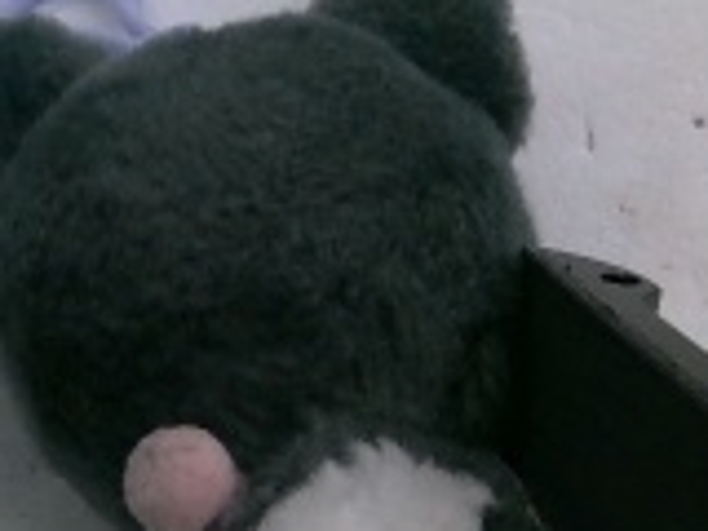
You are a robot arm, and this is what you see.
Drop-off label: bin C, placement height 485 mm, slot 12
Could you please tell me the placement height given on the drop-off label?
The placement height is 485 mm.
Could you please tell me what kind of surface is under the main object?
A whitish, speckled surface
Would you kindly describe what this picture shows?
A close-up of a dark, furry plush toy with rounded ears, a pink ball-shaped part and a white patch, lying on a pale surface beside a black gripper part.
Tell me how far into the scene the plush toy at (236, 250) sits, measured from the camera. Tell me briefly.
About 9.1 cm from the camera.
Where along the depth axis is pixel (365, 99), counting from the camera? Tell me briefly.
I'd say 10.0 cm.
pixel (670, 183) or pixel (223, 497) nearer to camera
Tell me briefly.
The nearer one is pixel (223, 497).
